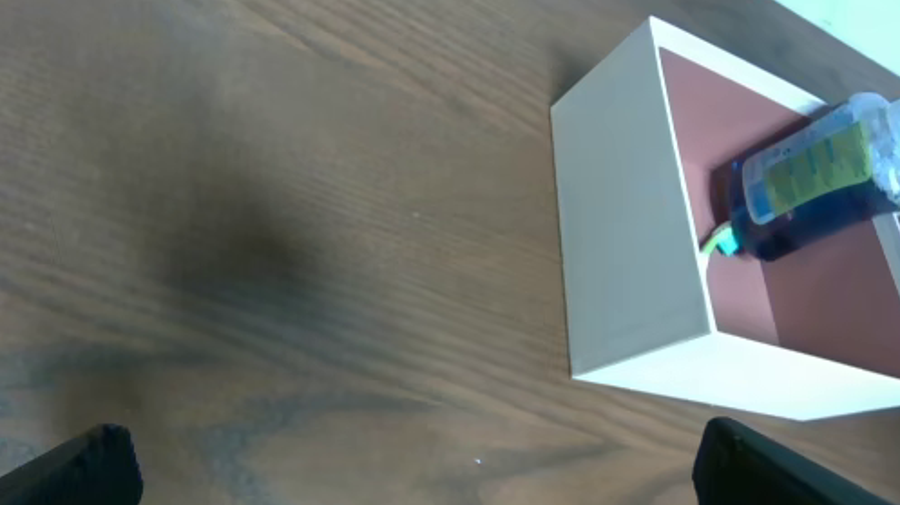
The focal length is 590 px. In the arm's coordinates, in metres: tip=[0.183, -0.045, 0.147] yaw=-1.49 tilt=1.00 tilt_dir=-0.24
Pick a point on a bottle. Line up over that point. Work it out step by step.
Bottle: at (842, 172)
Spot straight below the gripper: (215, 499)
Error right in the image ≈ 0.324 m
Error up in the image ≈ 0.186 m
Image right, in the arm's axes = (cos(yaw), sin(yaw)) = (cos(-1.49), sin(-1.49)) = (0.081, -0.997)
Image up, in the arm's axes = (-sin(yaw), cos(yaw)) = (0.997, 0.081)
Move = error right × image right + error up × image up = 0.324 × (0.081, -0.997) + 0.186 × (0.997, 0.081) = (0.212, -0.308) m
Goal = tip + move = (0.183, -0.045) + (0.212, -0.308) = (0.395, -0.353) m
Length of the move = √(0.212² + (-0.308)²) = 0.374 m
Lined up before moving (within 0.02 m)? 0.374 ≥ 0.02, so no
